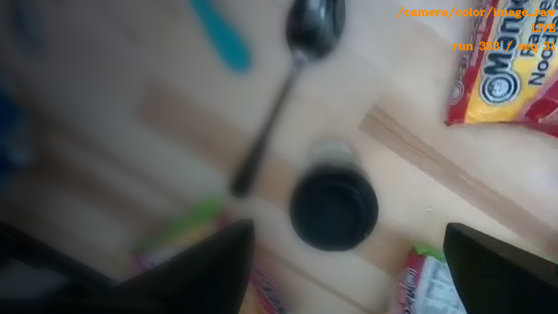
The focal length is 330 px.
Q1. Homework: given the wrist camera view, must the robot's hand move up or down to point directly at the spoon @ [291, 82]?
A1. Up.

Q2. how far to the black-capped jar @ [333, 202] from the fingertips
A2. About 5.0 cm.

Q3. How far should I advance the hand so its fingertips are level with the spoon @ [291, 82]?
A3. About 16.0 cm.

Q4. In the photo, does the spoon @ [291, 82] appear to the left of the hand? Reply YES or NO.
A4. YES.

